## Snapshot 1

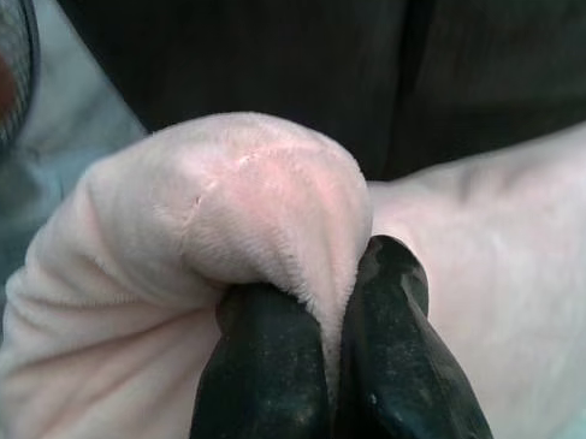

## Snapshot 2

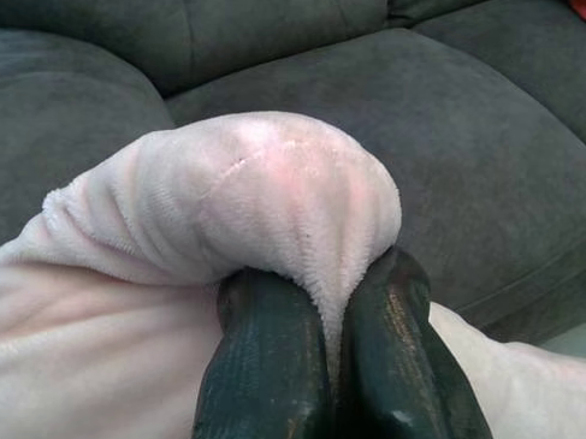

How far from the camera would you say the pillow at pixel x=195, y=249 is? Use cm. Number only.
9.0

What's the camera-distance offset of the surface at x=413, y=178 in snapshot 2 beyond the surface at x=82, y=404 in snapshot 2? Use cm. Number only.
43.6

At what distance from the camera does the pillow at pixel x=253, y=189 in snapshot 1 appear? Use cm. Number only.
7.0

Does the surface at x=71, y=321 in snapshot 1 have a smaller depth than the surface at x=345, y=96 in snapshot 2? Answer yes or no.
yes

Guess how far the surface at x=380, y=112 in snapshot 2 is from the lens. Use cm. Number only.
62.4

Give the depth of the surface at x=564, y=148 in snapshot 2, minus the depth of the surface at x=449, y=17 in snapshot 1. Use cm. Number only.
31.1

